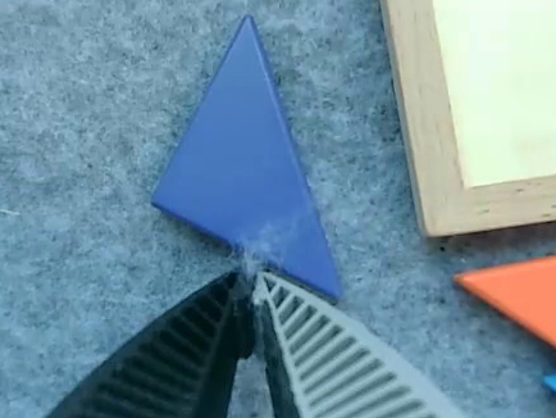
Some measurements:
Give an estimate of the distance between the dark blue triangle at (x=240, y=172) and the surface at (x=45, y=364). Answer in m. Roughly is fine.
About 0.06 m.
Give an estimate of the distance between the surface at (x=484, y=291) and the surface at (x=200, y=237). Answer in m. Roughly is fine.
About 0.06 m.
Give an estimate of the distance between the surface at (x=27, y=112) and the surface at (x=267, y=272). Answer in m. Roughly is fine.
About 0.07 m.
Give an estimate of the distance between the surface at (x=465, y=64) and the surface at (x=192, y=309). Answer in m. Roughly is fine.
About 0.08 m.
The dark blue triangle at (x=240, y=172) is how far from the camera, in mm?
Roughly 122 mm.
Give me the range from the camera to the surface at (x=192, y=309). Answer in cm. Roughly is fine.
Maybe 11 cm.
